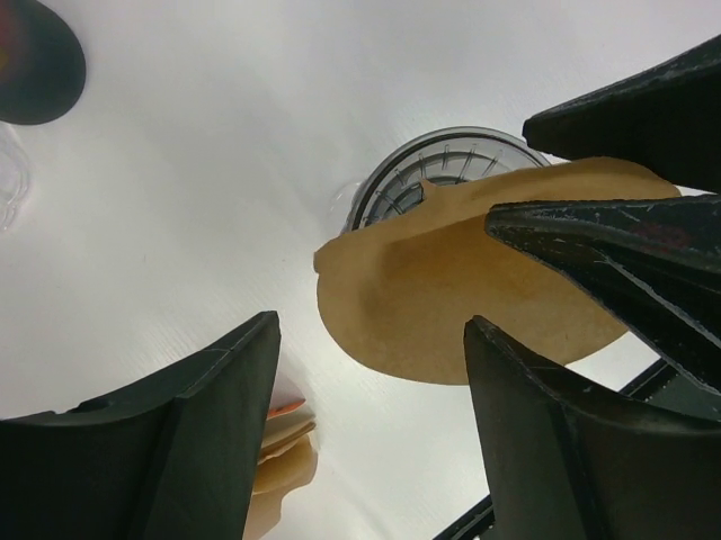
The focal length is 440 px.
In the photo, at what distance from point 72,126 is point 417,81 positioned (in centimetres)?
28.0

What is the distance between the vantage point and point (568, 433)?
69mm

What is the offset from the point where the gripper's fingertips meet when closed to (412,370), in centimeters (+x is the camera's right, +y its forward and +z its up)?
(1.7, 2.3, -2.0)

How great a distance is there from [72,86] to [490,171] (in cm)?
31.8

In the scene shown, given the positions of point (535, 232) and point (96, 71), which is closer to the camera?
point (535, 232)

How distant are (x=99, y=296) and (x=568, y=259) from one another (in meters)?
0.362

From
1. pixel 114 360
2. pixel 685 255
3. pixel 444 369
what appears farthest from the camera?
pixel 114 360

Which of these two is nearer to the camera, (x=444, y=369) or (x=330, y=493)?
(x=444, y=369)

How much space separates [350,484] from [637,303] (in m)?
0.364

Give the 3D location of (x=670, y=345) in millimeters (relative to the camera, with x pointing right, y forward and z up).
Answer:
(83, 118, -20)

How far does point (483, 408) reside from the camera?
0.395 feet

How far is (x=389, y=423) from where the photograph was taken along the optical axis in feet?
1.363

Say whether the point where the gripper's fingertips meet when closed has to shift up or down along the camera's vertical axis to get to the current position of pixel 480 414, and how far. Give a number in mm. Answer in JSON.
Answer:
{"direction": "down", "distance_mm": 22}

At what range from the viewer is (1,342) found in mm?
350

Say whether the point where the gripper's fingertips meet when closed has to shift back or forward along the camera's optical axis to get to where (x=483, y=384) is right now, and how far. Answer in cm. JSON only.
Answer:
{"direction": "back", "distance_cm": 2.9}

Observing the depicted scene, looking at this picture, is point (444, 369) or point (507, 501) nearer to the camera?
point (507, 501)

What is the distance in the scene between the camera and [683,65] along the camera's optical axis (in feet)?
0.351

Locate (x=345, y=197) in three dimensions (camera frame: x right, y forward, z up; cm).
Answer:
(-1.8, 38.0, 6.3)

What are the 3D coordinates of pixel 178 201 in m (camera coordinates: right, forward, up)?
(-0.154, 0.358, 0.056)

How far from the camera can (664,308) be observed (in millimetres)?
119

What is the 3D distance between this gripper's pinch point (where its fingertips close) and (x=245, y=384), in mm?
50

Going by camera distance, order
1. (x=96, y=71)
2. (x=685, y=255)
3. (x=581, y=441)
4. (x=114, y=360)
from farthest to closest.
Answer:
(x=114, y=360) → (x=96, y=71) → (x=685, y=255) → (x=581, y=441)

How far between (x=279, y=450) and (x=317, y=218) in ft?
0.620

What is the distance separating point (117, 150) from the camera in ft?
1.133

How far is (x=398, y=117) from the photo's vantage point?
0.379 metres

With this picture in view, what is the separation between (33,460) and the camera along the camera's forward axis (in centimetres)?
4.7

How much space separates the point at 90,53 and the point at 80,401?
28.0 centimetres
